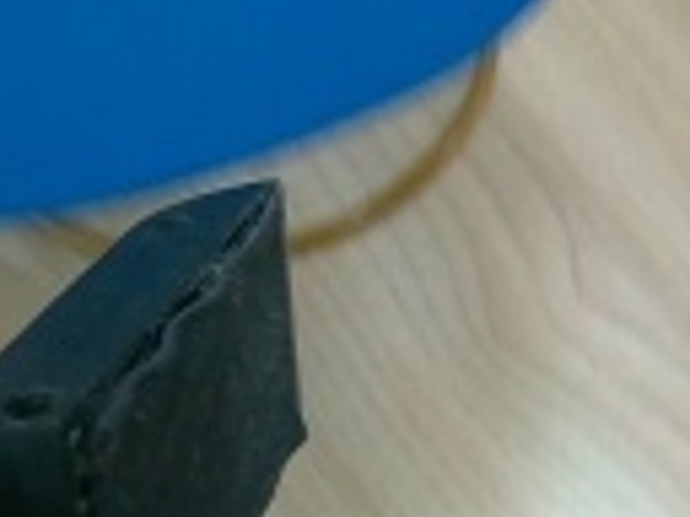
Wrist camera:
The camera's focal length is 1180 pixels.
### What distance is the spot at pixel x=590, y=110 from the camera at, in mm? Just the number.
332

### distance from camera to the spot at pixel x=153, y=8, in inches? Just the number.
6.3

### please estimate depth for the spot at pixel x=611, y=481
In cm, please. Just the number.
28.2

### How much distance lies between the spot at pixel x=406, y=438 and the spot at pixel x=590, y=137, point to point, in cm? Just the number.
10.1

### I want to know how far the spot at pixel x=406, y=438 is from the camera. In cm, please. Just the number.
29.3

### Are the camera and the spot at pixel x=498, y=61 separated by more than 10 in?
yes

